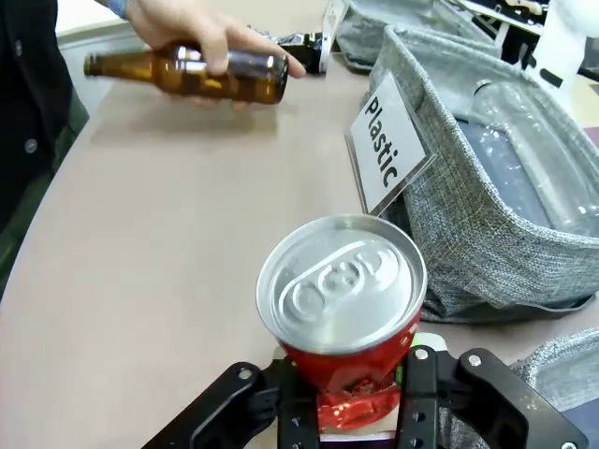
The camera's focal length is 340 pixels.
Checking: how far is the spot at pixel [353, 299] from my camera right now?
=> About 8.6 cm from the camera.
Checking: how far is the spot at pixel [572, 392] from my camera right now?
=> About 17.6 cm from the camera.
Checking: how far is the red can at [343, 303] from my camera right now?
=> About 8.6 cm from the camera.
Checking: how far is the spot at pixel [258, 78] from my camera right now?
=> About 28.5 cm from the camera.
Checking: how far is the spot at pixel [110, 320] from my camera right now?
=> About 20.1 cm from the camera.
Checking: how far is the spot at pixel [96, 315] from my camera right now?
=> About 20.2 cm from the camera.
